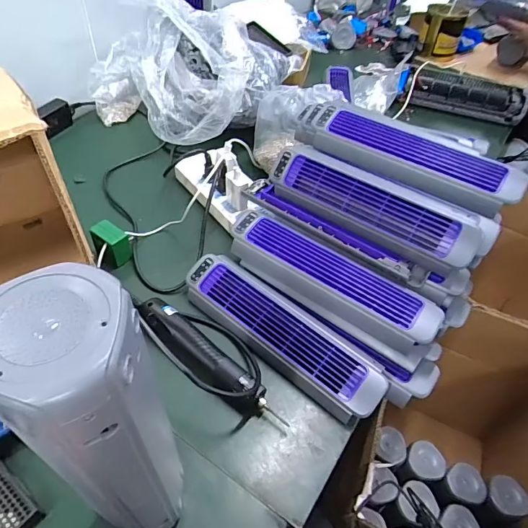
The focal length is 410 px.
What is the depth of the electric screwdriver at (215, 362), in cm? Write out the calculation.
Edges: (134, 300), (289, 426)
True size across the line of sight ~ 25.1 cm
Size in the image = sqrt((289 - 134)**2 + (426 - 300)**2) = 200 px
Depth = focal length * true size / size in the image = 410 * 25.1 / 200 = 51.5 cm
